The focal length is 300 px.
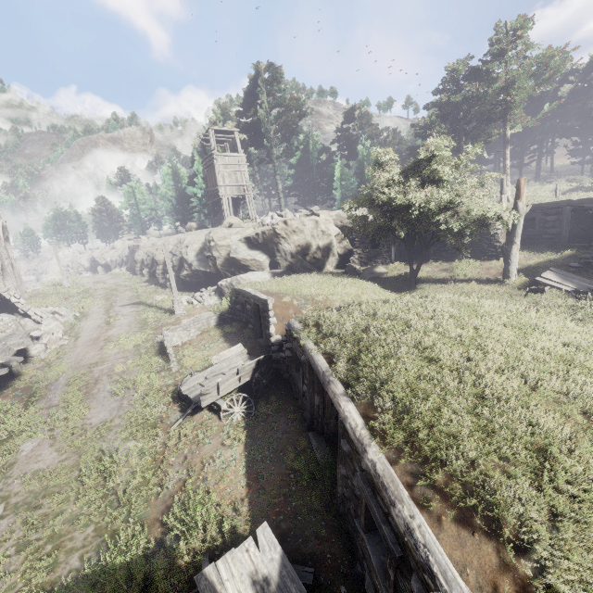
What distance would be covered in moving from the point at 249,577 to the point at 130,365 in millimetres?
10840

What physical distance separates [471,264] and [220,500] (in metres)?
16.6

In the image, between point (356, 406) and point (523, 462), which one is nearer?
point (523, 462)

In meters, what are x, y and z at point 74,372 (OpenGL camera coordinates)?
(-10.17, -3.50, -13.59)

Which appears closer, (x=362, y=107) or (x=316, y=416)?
(x=316, y=416)

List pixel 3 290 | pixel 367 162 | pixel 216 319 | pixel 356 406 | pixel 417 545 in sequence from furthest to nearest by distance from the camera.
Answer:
pixel 367 162, pixel 3 290, pixel 216 319, pixel 356 406, pixel 417 545

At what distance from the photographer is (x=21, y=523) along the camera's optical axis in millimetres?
7137

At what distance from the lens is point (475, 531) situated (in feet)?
11.4

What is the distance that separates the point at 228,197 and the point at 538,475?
28862 millimetres

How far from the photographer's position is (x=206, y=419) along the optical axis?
10102 millimetres

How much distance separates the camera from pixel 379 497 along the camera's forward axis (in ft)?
15.0

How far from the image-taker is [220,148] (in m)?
38.4

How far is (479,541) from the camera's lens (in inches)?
133

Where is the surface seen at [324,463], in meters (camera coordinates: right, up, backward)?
(0.76, -4.49, -7.96)

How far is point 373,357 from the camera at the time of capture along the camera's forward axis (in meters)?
6.70

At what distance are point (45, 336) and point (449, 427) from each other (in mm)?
20420

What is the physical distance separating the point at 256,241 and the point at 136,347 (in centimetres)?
1033

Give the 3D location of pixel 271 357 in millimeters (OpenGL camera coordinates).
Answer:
(-947, -2340, -11430)

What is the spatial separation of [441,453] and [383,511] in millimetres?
1290

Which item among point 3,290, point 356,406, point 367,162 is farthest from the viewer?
point 367,162

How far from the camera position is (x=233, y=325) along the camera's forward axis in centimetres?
1666

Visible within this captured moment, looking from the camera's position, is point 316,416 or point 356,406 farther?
point 316,416

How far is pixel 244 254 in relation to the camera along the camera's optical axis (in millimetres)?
21391
